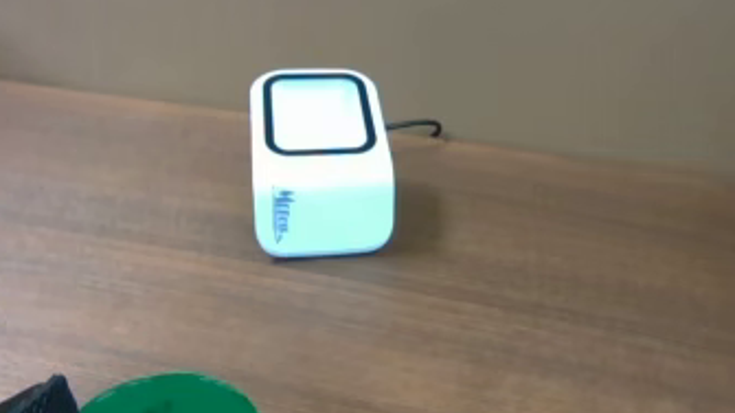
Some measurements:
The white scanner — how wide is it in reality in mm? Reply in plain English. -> The real-world width of the white scanner is close to 86 mm.
